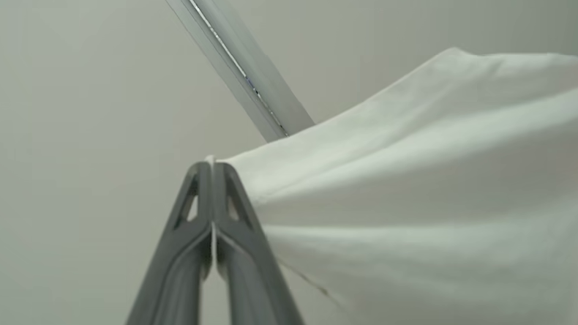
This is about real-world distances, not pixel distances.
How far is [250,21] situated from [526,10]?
49.2cm

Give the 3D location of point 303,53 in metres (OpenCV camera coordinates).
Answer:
(0.020, -0.158, 0.524)

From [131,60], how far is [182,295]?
0.45 metres

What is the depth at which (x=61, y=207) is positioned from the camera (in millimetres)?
397

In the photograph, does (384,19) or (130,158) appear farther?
(384,19)

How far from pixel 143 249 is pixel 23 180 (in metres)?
0.17

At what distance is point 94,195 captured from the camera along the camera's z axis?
0.41 m

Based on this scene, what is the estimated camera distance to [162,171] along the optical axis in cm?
44.6

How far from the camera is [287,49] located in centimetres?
51.7

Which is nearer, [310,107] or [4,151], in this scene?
[4,151]

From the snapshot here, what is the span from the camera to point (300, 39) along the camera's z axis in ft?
1.72

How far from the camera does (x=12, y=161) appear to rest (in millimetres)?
380

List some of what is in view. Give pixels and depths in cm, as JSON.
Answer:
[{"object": "slim metal strip", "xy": [204, 23], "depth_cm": 47.7}]

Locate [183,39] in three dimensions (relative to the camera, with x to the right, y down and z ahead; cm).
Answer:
(-14.4, -16.9, 46.9)

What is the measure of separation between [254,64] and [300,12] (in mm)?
110

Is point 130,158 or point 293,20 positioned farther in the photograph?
point 293,20

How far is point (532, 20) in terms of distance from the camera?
26.52 inches

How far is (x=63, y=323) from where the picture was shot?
1.270ft
